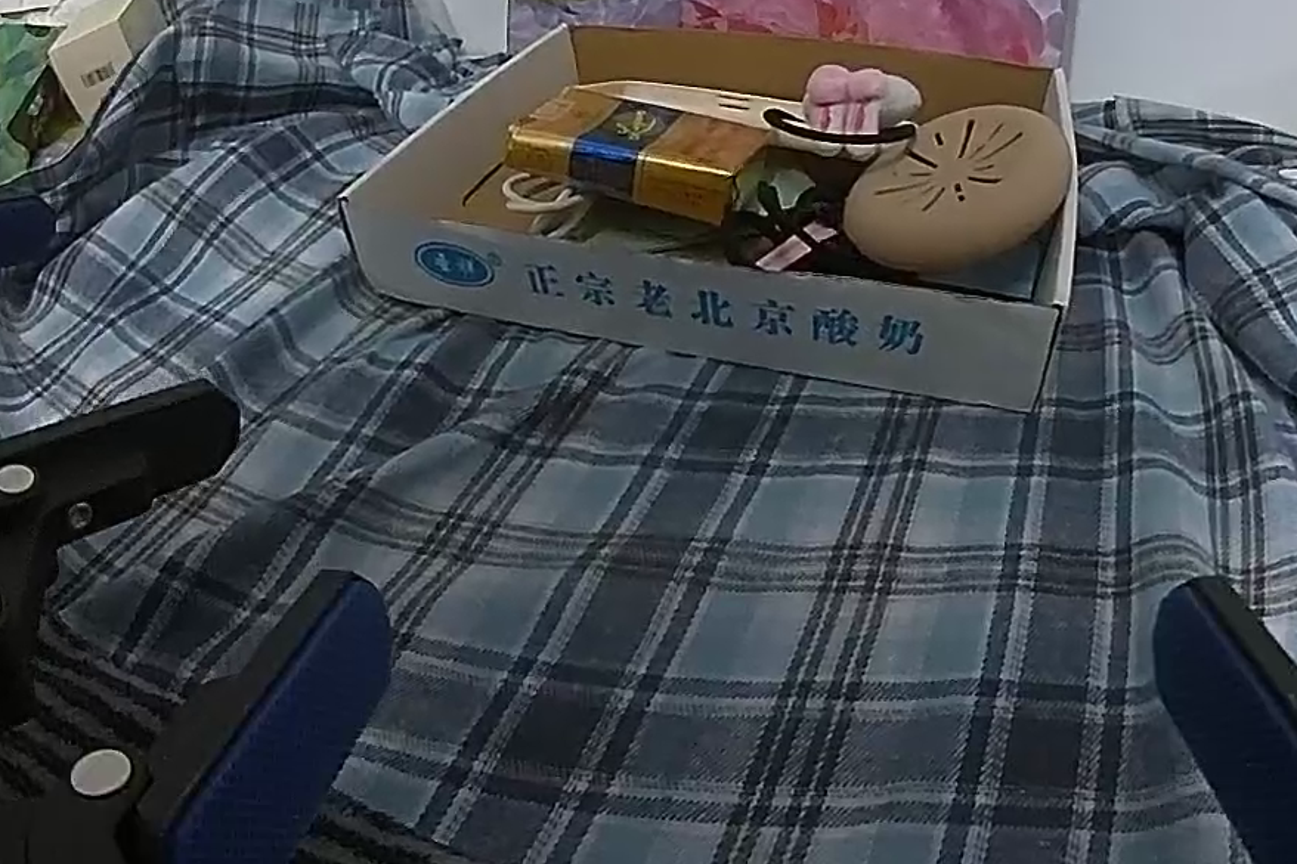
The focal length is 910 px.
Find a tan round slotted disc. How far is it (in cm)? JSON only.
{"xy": [986, 175], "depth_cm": 29.1}
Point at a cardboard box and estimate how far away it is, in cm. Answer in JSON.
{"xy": [845, 327], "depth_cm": 25.9}
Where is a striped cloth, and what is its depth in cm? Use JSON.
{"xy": [764, 668], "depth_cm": 19.1}
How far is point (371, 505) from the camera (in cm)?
23.0
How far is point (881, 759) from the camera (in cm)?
17.0
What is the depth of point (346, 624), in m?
0.10
